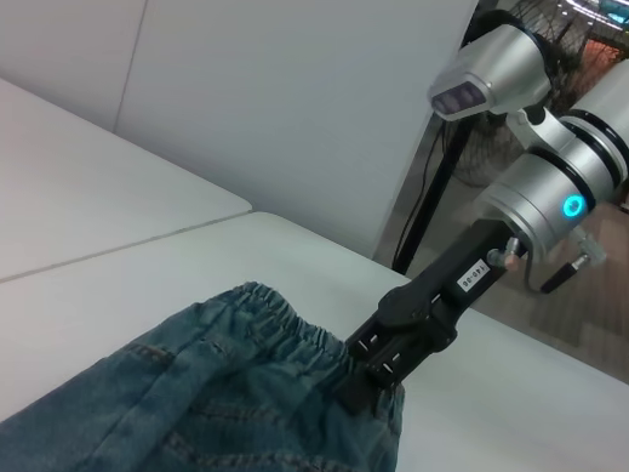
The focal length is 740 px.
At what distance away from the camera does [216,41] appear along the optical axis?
87.3 centimetres

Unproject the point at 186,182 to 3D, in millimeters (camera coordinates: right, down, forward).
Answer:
(-148, -62, 853)

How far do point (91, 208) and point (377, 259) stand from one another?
0.352 meters

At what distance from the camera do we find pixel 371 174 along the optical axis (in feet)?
2.793

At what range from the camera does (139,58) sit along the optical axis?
2.985ft

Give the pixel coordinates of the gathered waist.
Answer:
(280, 312)

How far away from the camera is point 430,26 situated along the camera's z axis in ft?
2.608

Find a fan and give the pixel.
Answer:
(558, 28)

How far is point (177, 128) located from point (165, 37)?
4.21 inches

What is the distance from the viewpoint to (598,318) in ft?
9.306

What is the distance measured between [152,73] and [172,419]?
61.1cm

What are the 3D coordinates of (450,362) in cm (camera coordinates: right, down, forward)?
(11.9, 11.0, 64.4)

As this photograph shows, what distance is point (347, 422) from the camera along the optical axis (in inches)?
17.16

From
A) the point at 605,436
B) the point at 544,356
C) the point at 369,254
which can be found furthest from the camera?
the point at 369,254

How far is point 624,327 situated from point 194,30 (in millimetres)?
2451

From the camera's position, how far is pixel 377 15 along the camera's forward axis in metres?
0.808

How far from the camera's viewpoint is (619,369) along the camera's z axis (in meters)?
2.408

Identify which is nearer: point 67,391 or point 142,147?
point 67,391
